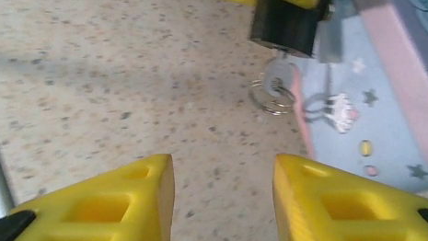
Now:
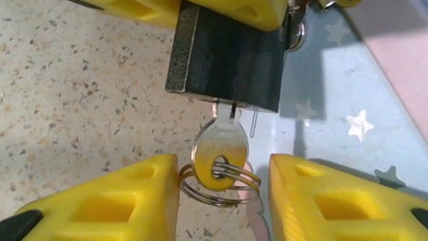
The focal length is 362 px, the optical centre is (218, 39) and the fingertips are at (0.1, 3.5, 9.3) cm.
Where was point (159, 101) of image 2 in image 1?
[242, 45]
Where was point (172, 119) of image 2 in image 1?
[249, 56]
